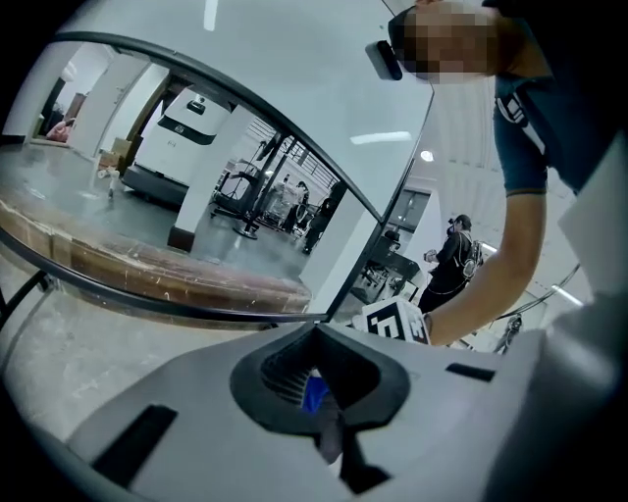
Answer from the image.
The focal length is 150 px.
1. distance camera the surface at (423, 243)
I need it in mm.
4011 mm
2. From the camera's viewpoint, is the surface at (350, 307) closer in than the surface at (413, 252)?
yes
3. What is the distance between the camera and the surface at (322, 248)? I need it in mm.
1033 mm
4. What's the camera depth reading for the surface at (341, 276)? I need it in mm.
970 mm
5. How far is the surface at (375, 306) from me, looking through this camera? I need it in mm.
189 mm
